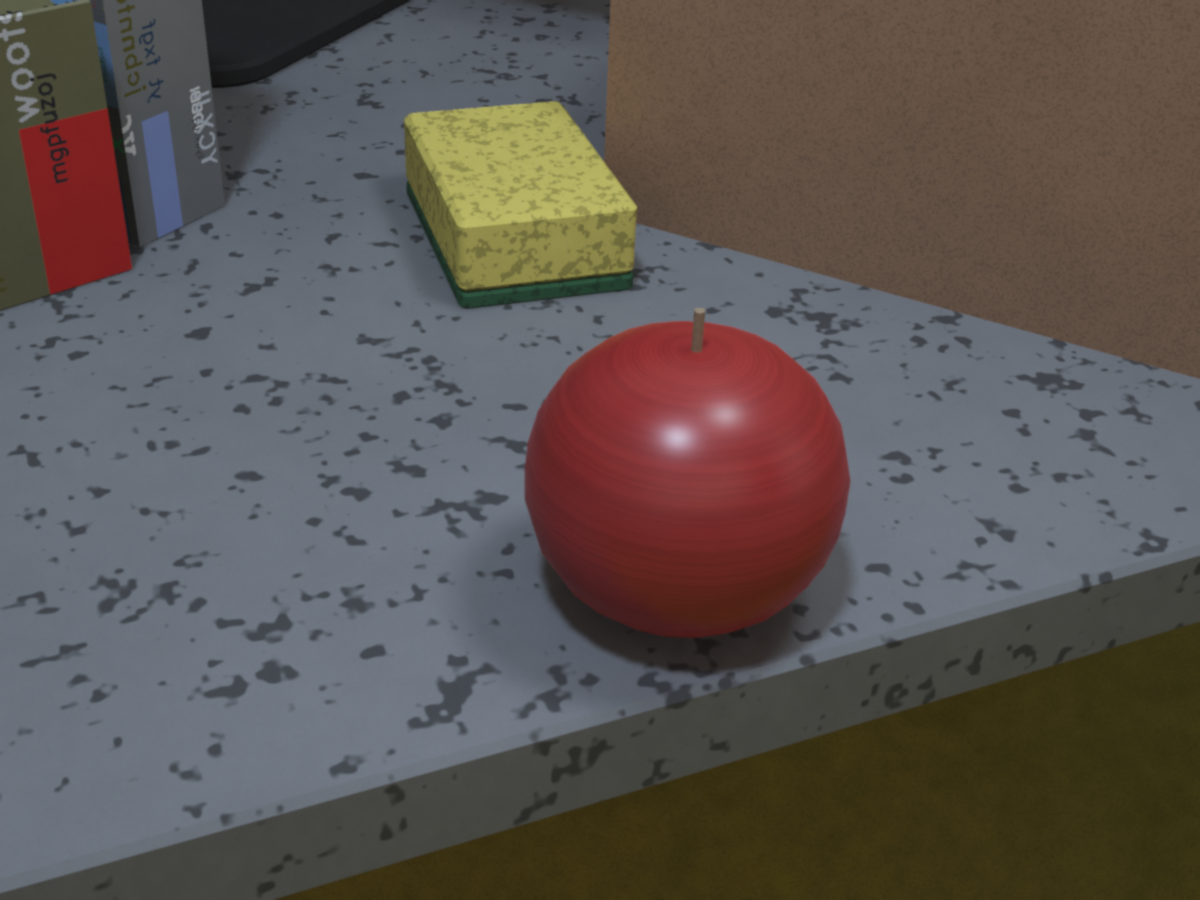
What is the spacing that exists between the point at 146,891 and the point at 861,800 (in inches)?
40.94

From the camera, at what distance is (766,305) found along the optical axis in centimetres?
51.5

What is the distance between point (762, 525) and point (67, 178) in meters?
0.276

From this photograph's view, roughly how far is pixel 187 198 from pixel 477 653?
0.252 m

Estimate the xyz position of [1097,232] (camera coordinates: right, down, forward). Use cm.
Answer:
(15.5, -6.8, 47.8)

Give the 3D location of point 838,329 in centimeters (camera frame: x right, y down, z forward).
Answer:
(7.8, -4.0, 50.3)

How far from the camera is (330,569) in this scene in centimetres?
39.2

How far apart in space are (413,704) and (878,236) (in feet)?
0.819

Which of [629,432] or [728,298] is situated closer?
[629,432]

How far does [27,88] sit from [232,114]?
17.0 cm

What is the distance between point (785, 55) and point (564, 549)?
8.86 inches

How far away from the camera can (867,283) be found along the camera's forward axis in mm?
527

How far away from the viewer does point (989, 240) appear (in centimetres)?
49.7

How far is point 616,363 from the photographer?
349mm

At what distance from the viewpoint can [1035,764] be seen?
4.380ft

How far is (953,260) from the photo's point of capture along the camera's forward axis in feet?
1.664

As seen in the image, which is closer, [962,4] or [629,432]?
[629,432]

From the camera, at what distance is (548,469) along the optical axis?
34.8 cm

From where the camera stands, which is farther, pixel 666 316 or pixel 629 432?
pixel 666 316

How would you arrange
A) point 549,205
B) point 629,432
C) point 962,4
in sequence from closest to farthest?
point 629,432
point 962,4
point 549,205

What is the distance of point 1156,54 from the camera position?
444 mm

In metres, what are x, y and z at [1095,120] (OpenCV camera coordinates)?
(0.149, -0.099, 0.462)

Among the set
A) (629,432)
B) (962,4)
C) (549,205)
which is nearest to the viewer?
(629,432)
